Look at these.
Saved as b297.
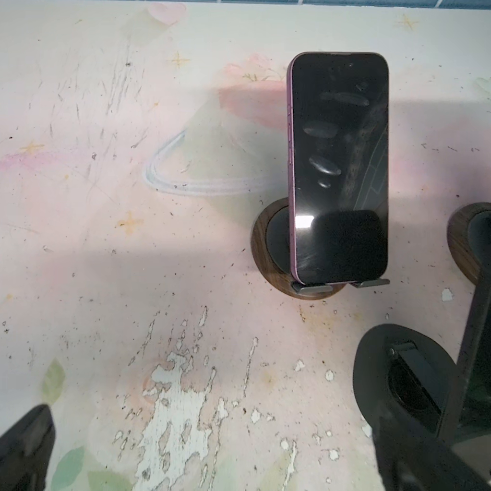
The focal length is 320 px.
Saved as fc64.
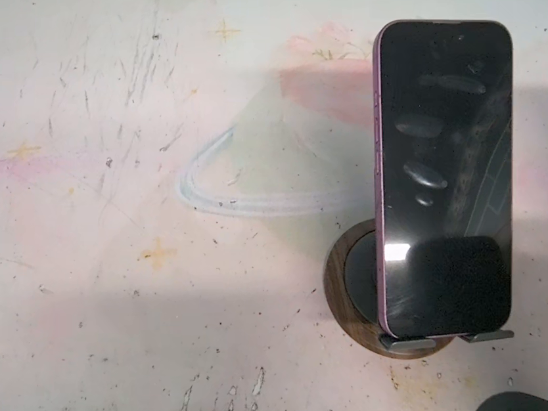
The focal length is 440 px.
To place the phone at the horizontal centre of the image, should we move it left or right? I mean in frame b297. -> left
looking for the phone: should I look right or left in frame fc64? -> right
